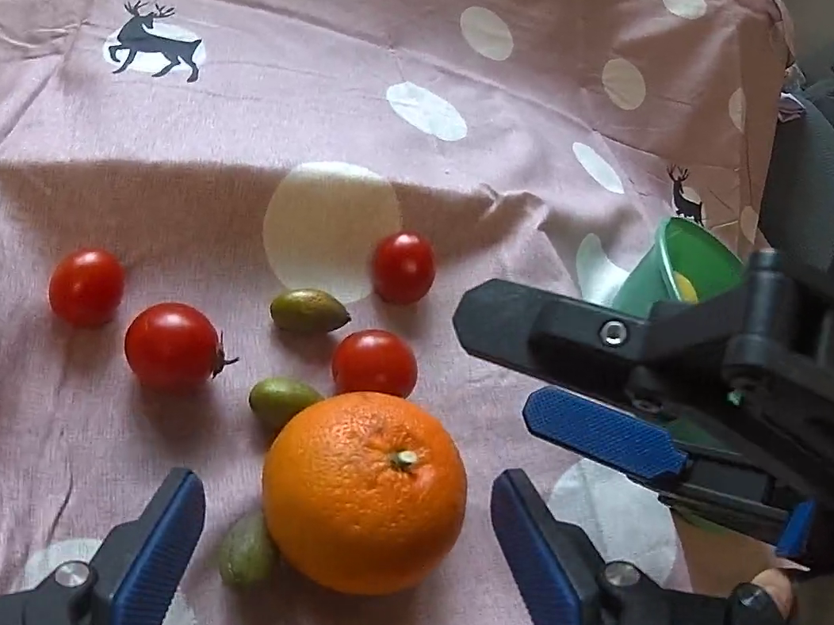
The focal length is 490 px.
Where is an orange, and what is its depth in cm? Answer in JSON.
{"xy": [364, 492], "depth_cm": 12.0}
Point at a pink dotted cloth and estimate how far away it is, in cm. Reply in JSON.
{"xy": [37, 135], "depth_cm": 16.8}
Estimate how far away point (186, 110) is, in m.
0.213
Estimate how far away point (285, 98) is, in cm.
25.8
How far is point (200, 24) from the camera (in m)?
0.265
